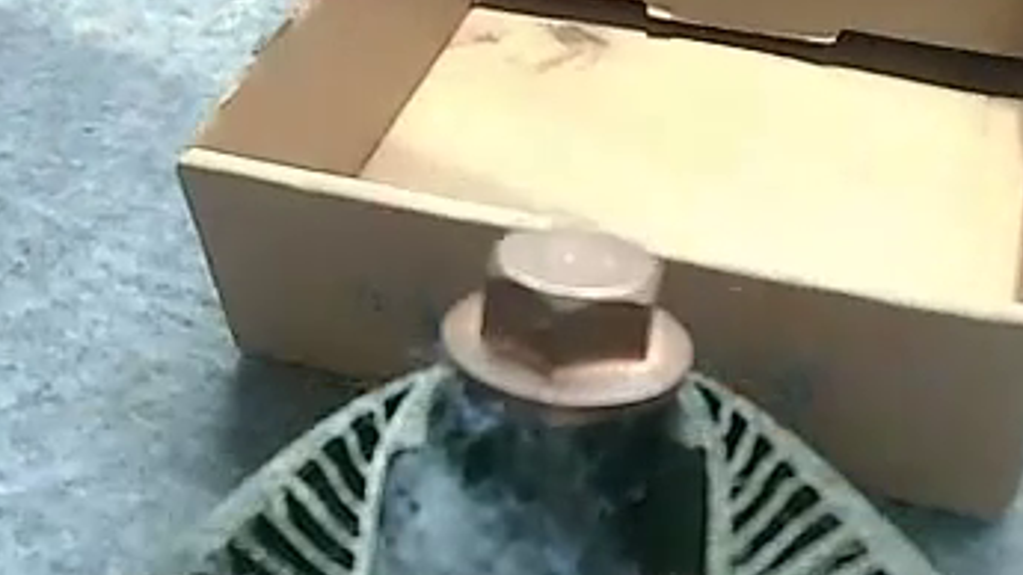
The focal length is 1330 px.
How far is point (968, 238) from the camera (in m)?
0.290
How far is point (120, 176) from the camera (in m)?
0.312
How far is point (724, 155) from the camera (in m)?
0.312
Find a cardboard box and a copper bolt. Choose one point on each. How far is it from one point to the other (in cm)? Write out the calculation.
Cardboard box: pixel (772, 48), depth: about 34.0 cm
Copper bolt: pixel (570, 336), depth: about 10.4 cm
Gap across the image: about 5.7 cm
Depth gap = 34.0 - 10.4 = 23.6 cm
Total distance = sqrt(gap across the image^2 + depth gap^2) = sqrt(5.7^2 + 23.6^2) = 24.3 cm
